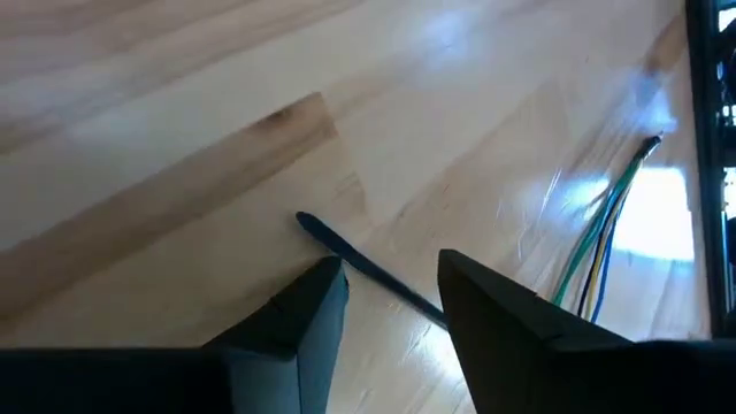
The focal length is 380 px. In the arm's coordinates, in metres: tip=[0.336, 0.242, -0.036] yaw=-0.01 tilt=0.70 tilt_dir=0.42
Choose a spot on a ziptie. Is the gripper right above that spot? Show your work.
Ziptie: pixel (369, 268)
Going straight down, the gripper lands at: (397, 269)
Gap right in the picture ≈ -0.010 m
Gap up in the picture ≈ 0.002 m
Picture right, in the arm's axes = (cos(yaw), sin(yaw)) = (cos(-0.01), sin(-0.01)) = (1.000, -0.010)
Picture up, in the arm's axes = (-sin(yaw), cos(yaw)) = (0.010, 1.000)
Move = gap right × picture right + gap up × picture up = -0.010 × (1.000, -0.010) + 0.002 × (0.010, 1.000) = (-0.010, 0.002) m
New position = tip + move = (0.336, 0.242) + (-0.010, 0.002) = (0.326, 0.244) m
Length of the move = √((-0.010)² + 0.002²) = 0.010 m
Lined up (within 0.02 m)? 0.010 < 0.02, so yes
